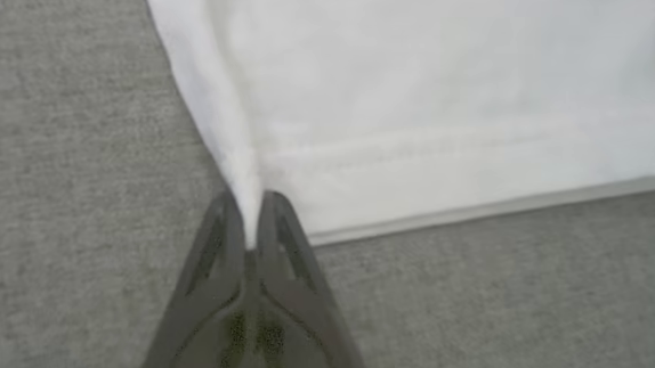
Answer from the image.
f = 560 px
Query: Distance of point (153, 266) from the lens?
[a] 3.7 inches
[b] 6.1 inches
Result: a
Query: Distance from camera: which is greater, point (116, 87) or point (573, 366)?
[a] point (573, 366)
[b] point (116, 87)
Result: a
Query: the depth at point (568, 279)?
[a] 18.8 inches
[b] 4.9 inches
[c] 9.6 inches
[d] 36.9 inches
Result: b
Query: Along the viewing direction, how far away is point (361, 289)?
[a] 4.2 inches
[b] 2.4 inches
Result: a
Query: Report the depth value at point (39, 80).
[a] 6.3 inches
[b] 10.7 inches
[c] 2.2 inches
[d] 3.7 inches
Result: d
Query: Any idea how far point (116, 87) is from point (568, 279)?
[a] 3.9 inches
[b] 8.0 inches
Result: a
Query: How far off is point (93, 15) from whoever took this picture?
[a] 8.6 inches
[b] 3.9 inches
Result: b
